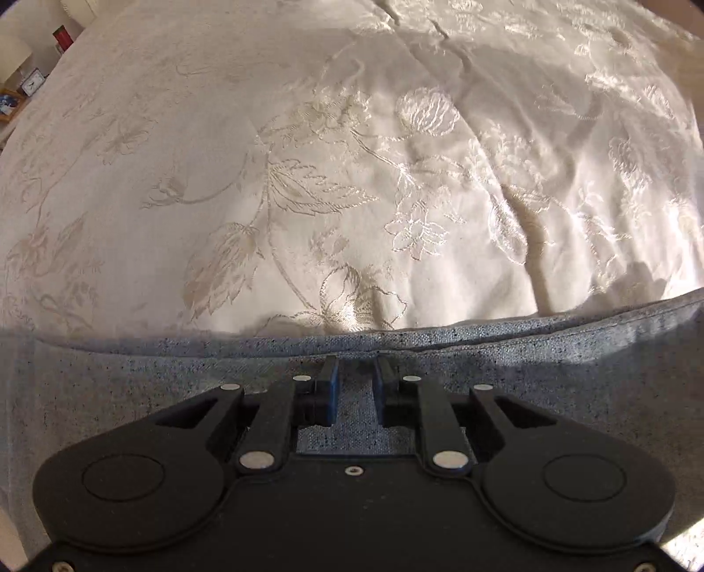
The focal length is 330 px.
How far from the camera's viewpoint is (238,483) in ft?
0.17

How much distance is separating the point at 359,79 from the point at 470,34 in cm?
15.6

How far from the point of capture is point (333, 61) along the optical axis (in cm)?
25.2

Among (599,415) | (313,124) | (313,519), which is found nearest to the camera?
(313,519)

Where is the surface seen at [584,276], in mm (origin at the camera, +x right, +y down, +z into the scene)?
(144, -6, 169)

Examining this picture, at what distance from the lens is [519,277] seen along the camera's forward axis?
0.565 feet

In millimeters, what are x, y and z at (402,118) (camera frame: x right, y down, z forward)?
(34, -122, 214)

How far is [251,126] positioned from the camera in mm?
228

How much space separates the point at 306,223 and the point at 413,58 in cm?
19.7

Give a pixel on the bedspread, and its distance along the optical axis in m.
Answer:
(308, 176), 0.202 m

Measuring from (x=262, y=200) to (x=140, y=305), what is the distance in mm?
108

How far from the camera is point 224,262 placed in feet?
0.61

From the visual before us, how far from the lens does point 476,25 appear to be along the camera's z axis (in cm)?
26.9

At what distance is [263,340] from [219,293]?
0.04 metres

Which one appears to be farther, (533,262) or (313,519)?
(533,262)

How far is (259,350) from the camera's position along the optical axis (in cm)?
16.6

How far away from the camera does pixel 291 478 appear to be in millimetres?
55

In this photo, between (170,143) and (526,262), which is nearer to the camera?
(526,262)
